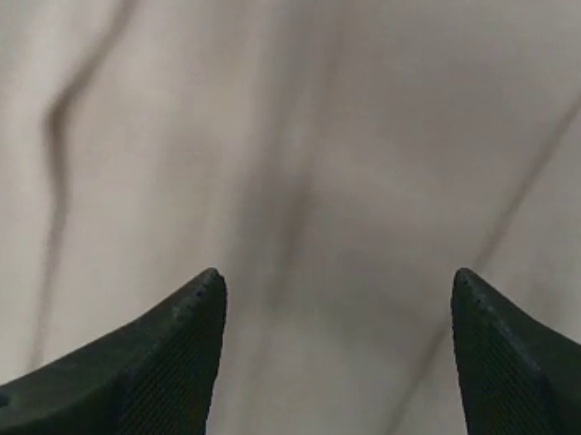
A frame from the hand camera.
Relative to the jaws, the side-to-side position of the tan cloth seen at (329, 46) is 0.2 cm left.
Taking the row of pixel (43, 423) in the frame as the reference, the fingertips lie above it.
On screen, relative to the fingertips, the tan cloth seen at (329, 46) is higher.
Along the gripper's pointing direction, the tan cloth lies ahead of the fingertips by 6.0 cm.
